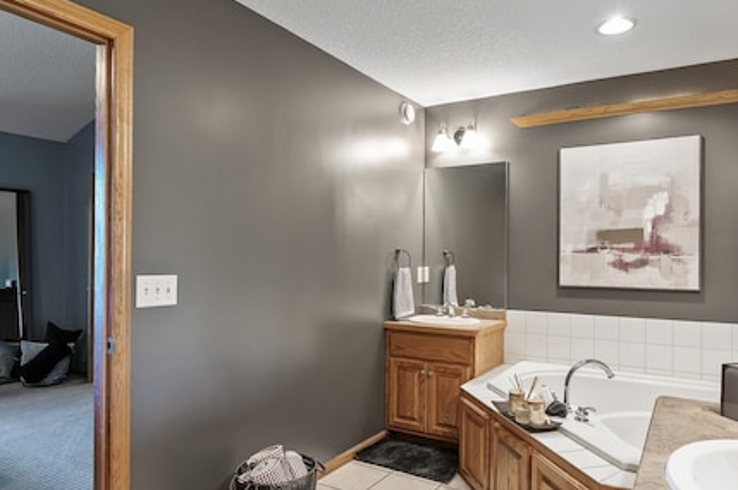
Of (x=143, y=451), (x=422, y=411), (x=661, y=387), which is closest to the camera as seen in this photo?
(x=143, y=451)

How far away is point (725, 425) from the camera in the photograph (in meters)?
1.51

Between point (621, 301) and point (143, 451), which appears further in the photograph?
point (621, 301)

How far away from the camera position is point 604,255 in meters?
3.25

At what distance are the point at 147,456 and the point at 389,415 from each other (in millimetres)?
1849

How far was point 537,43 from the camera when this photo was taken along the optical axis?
9.08ft

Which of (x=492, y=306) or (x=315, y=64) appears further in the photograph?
(x=492, y=306)

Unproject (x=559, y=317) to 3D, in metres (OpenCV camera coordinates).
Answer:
(1.38, 0.52, 3.41)

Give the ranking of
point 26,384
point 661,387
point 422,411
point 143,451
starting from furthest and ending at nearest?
point 26,384
point 422,411
point 661,387
point 143,451

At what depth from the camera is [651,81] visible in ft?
10.3

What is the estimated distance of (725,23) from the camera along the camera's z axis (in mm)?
2420

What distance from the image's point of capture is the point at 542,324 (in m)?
3.47

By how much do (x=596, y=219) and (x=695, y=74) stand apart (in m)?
1.08

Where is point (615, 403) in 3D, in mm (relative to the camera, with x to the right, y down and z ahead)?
(1560, 1001, 2964)

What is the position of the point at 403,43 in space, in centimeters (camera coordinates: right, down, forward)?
(21, -116, 286)

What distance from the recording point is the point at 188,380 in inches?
88.3

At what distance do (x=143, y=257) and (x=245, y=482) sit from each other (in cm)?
106

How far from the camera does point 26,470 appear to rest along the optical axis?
3183mm

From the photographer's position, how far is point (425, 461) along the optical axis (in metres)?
3.13

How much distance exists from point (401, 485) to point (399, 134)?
95.7 inches

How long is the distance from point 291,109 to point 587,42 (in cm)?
170

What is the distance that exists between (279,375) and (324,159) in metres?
1.29

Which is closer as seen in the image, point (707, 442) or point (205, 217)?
point (707, 442)
